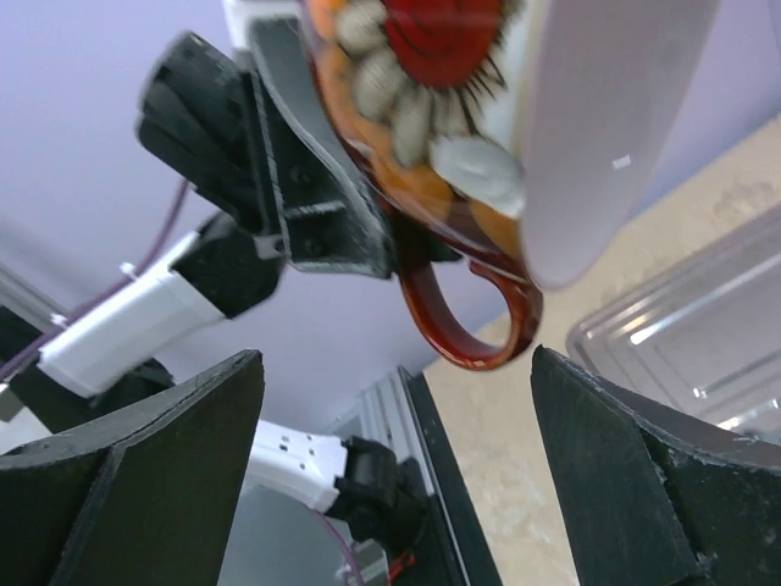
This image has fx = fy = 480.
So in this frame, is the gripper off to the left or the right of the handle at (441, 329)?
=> left
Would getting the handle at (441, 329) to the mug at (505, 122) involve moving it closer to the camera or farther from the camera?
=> closer
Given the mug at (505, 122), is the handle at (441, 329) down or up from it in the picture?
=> down
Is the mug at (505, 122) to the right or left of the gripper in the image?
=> right
